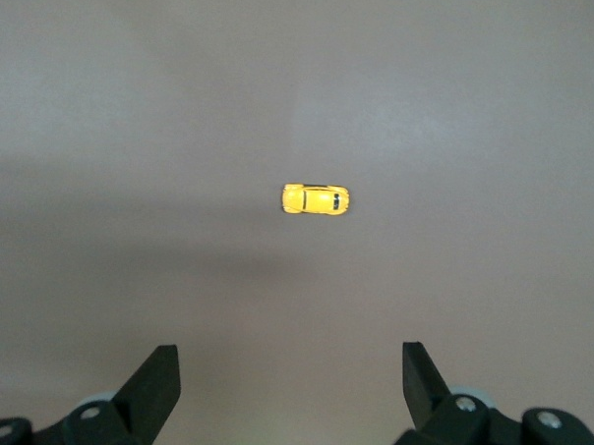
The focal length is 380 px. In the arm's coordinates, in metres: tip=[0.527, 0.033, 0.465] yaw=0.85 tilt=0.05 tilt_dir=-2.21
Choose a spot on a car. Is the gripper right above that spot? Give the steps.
Car: pixel (315, 199)
Spot straight below the gripper: (323, 213)
Offset right in the image ≈ -0.011 m
Offset up in the image ≈ 0.025 m
Image right, in the arm's axes = (cos(yaw), sin(yaw)) = (cos(0.85), sin(0.85)) = (0.660, 0.751)
Image up, in the arm's axes = (-sin(yaw), cos(yaw)) = (-0.751, 0.660)
Move = offset right · image right + offset up · image up = -0.011 · (0.660, 0.751) + 0.025 · (-0.751, 0.660) = (-0.026, 0.008) m
Goal = tip + move = (0.527, 0.033) + (-0.026, 0.008) = (0.501, 0.041) m
Length of the move = √((-0.026)² + 0.008²) = 0.027 m
Lined up (within 0.02 m)? 0.027 ≥ 0.02, so no
